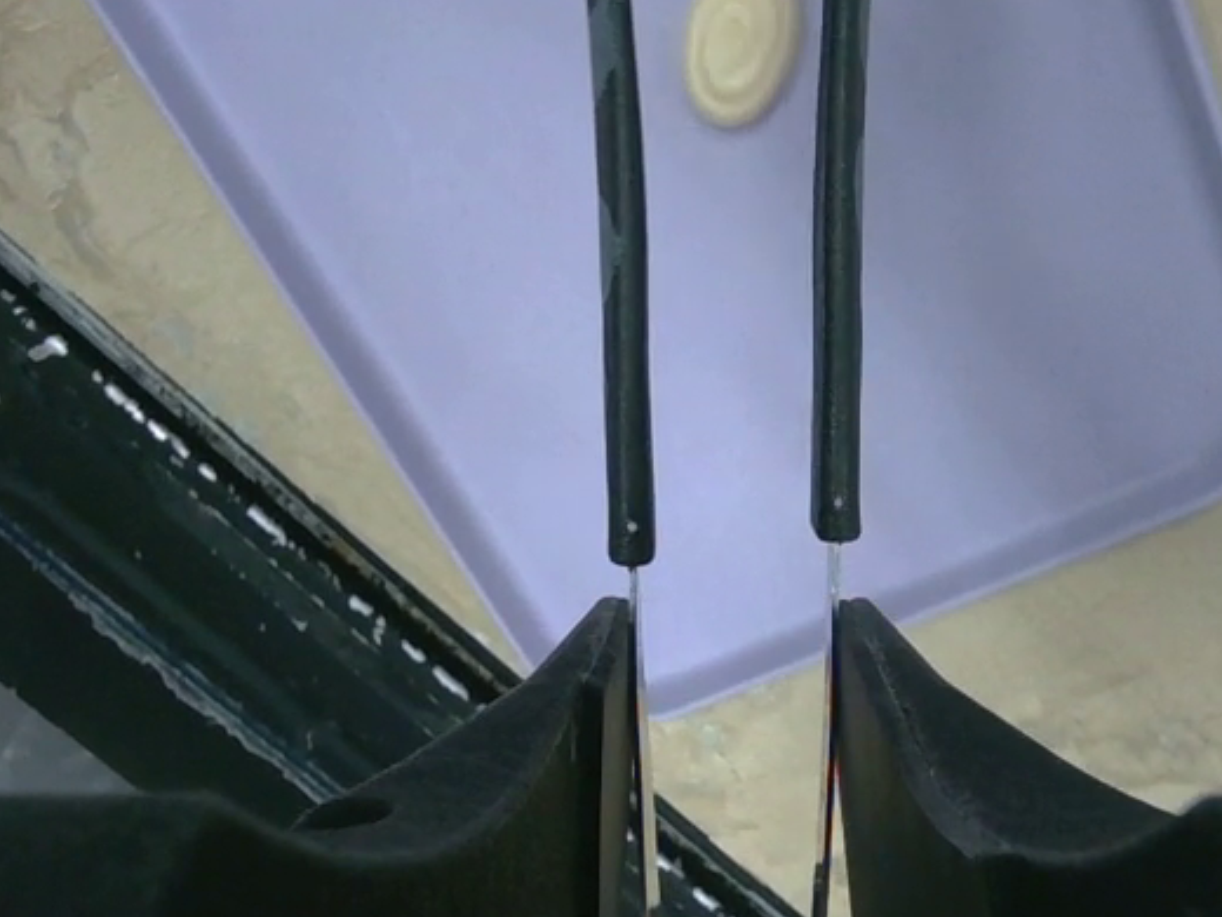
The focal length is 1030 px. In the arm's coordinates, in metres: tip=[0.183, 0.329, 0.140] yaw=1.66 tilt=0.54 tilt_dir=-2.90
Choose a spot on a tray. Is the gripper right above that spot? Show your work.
Tray: pixel (358, 59)
Where the gripper would land: (786, 399)
Offset right in the image ≈ -0.105 m
Offset up in the image ≈ 0.083 m
Image right, in the arm's axes = (cos(yaw), sin(yaw)) = (cos(1.66), sin(1.66)) = (-0.089, 0.996)
Image up, in the arm's axes = (-sin(yaw), cos(yaw)) = (-0.996, -0.089)
Move = offset right × image right + offset up × image up = -0.105 × (-0.089, 0.996) + 0.083 × (-0.996, -0.089) = (-0.073, -0.112) m
New position = tip + move = (0.183, 0.329) + (-0.073, -0.112) = (0.110, 0.217) m
Length of the move = √((-0.073)² + (-0.112)²) = 0.134 m
Lined up (within 0.02 m)? 0.134 ≥ 0.02, so no
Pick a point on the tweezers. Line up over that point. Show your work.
Tweezers: pixel (842, 473)
Where the gripper would land: (786, 399)
Offset right in the image ≈ 0.014 m
Offset up in the image ≈ 0.024 m, ignoring height (the point only appears below the landing spot because of the viewpoint)
Image right, in the arm's axes = (cos(yaw), sin(yaw)) = (cos(1.66), sin(1.66)) = (-0.089, 0.996)
Image up, in the arm's axes = (-sin(yaw), cos(yaw)) = (-0.996, -0.089)
Move = offset right × image right + offset up × image up = 0.014 × (-0.089, 0.996) + 0.024 × (-0.996, -0.089) = (-0.025, 0.012) m
New position = tip + move = (0.183, 0.329) + (-0.025, 0.012) = (0.158, 0.341) m
Length of the move = √((-0.025)² + 0.012²) = 0.028 m
Lined up before moving (within 0.02 m)? 0.028 ≥ 0.02, so no
